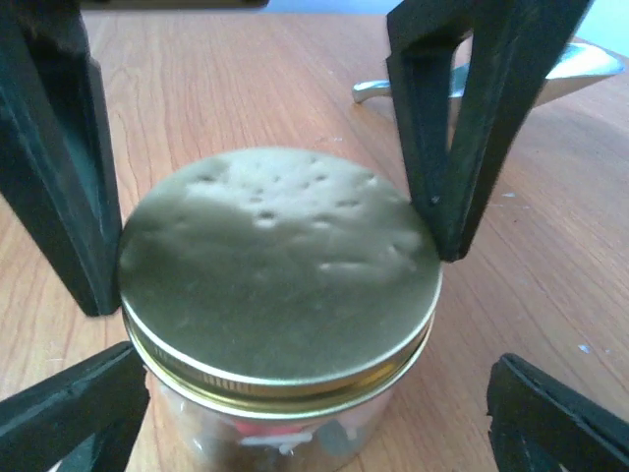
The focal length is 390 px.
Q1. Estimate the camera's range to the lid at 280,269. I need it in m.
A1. Roughly 0.090 meters.

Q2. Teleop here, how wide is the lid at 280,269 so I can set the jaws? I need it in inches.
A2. I'd say 2.9 inches.

